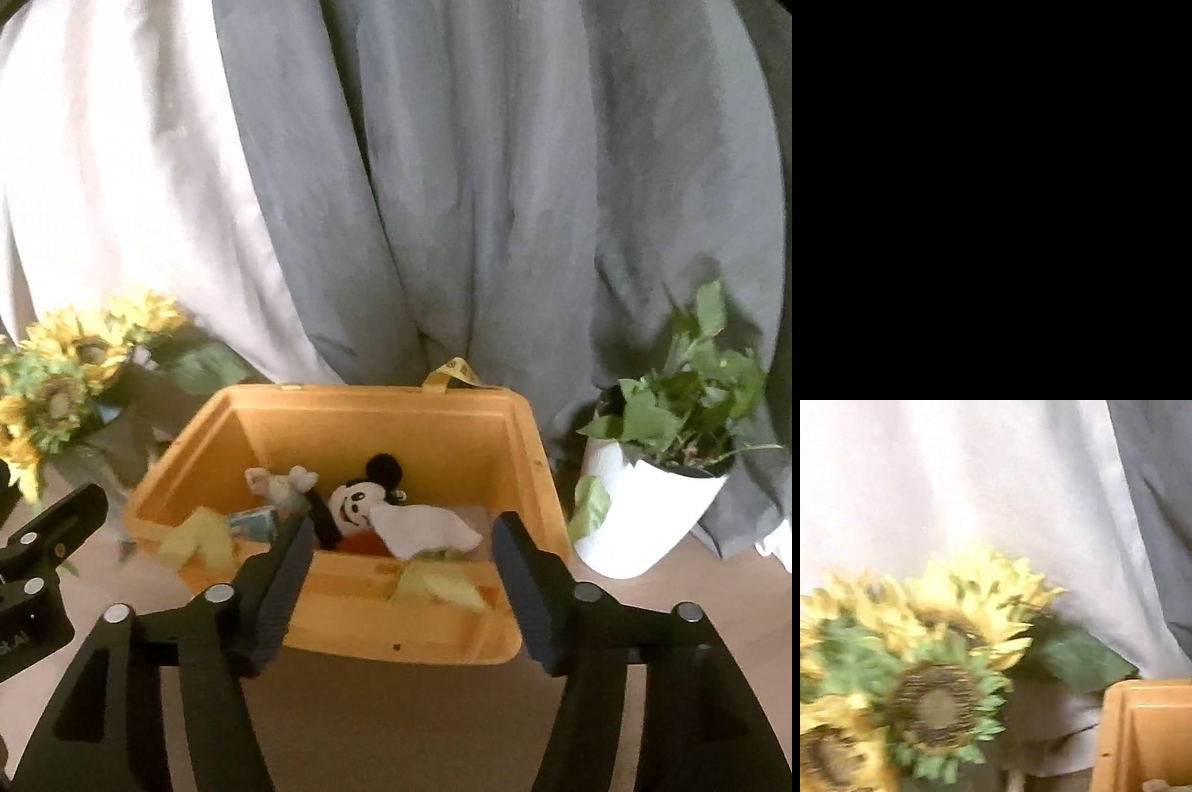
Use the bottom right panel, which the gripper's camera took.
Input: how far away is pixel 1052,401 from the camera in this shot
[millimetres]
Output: 325 mm
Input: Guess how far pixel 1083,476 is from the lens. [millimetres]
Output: 350 mm
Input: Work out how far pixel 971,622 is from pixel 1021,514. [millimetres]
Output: 118 mm
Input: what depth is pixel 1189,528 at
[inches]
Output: 14.1 in
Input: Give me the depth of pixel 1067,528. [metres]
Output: 0.347 m
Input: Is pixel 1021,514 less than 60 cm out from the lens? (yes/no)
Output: yes
